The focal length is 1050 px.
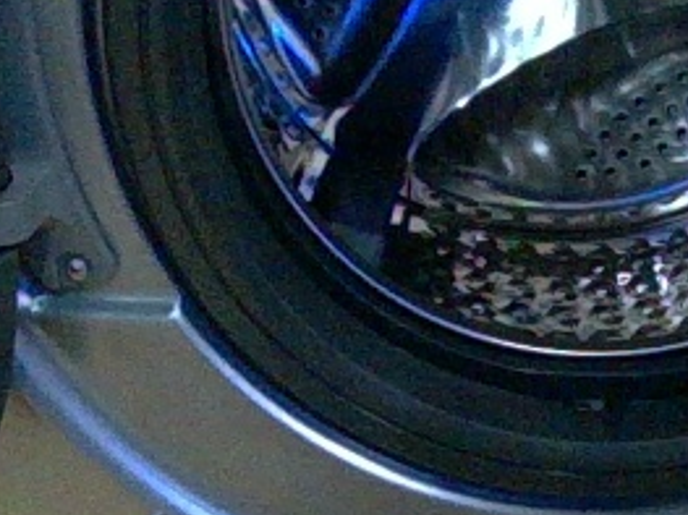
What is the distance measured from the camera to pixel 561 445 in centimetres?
46.3

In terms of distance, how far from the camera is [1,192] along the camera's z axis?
395 mm

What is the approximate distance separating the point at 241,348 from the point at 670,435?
198 mm

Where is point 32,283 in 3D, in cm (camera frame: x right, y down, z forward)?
(-12.1, 1.2, 43.7)

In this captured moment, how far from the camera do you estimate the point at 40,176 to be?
0.408m

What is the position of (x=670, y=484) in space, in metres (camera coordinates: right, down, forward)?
(0.149, 0.104, 0.456)

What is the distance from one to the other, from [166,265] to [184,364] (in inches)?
1.71

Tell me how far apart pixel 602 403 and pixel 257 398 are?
0.165m

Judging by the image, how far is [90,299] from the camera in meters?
0.438

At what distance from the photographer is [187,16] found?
1.297ft

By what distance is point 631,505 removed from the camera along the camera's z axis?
0.459m

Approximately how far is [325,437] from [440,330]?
86 mm

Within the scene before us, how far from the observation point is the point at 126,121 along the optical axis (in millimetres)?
402

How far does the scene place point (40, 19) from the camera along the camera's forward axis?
0.381 metres

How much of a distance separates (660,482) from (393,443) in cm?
12.4

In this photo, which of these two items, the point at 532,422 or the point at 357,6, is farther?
the point at 357,6

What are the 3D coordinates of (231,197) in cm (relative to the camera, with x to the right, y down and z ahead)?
(-4.4, -2.3, 43.7)

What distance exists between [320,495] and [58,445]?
11.6cm

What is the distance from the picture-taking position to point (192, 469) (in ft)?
1.560
